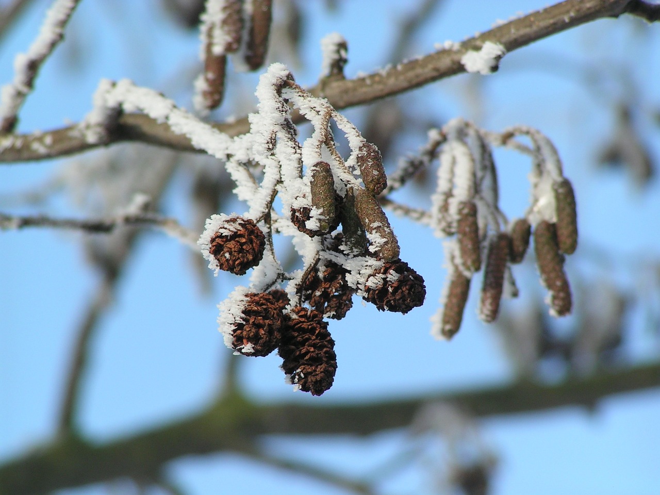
Question: The alder cone seen at (308,351) — how long is it? In centimetres, please. Say it as you would aloud.
Answer: two centimetres

Question: The catkin cluster seen at (317,234) — how long is it? In centimetres, please. Say it as you would aloud.
Answer: seven centimetres

Question: Please work out how wide the catkin cluster seen at (317,234) is. In centimetres, please. Say it as you would aloud.
Answer: four centimetres

